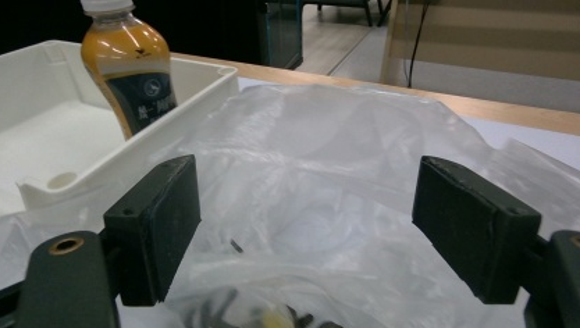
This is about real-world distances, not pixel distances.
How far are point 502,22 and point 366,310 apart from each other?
1412 mm

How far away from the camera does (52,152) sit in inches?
13.58

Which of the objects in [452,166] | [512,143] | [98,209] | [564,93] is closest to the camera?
[452,166]

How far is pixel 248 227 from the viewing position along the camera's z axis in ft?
0.777

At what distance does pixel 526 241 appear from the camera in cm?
6.8

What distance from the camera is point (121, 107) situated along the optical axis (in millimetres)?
230

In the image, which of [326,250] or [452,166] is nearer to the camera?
[452,166]

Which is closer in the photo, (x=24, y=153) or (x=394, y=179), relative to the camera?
(x=394, y=179)

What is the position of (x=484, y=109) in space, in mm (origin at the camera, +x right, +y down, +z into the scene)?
(261, -74, 402)

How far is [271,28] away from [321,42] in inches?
48.21

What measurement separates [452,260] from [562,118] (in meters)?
0.422

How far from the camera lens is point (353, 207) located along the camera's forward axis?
0.247 m

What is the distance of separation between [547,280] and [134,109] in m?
0.250

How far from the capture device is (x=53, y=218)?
0.184 metres

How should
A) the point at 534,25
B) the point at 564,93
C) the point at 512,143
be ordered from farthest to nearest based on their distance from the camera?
the point at 564,93, the point at 534,25, the point at 512,143

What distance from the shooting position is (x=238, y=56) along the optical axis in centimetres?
155.1

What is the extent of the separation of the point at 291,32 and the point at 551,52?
1303mm

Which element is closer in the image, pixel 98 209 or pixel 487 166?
pixel 98 209

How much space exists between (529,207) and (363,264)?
0.149 m

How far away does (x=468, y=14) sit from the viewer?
1205 mm

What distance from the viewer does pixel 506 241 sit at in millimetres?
68

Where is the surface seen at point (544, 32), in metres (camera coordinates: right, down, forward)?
(0.952, -0.492, 1.125)

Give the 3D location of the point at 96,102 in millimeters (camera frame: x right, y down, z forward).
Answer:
(-270, -87, 419)
